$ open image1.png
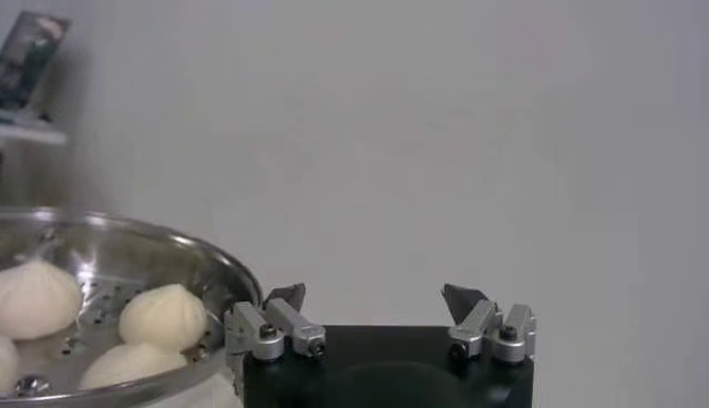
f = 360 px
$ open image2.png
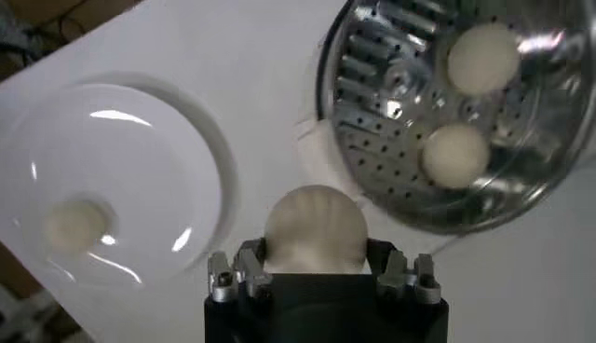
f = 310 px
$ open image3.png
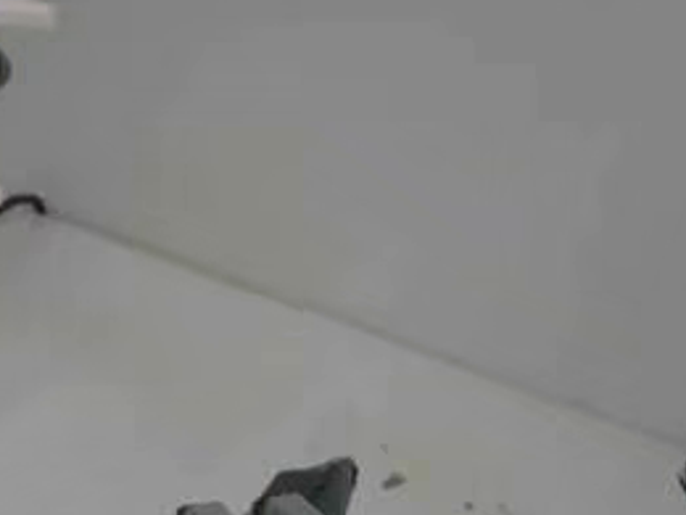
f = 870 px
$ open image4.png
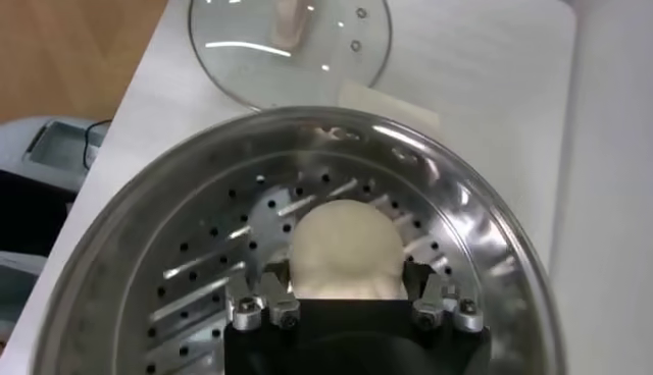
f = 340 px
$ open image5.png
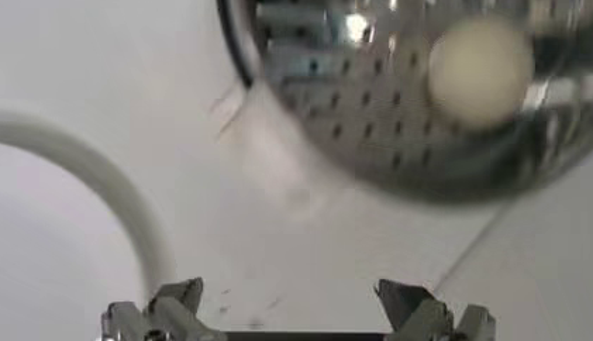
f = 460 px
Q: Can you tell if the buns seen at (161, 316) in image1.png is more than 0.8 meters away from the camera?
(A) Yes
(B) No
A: B
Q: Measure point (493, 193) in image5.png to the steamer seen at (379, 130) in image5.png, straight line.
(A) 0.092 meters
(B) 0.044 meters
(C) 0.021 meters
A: A
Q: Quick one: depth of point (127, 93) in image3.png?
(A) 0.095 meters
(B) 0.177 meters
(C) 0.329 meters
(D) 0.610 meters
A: D
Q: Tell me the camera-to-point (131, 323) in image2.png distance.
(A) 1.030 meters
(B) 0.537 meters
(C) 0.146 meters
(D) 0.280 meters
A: B
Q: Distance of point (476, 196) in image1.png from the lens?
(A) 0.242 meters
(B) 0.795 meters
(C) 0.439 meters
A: C
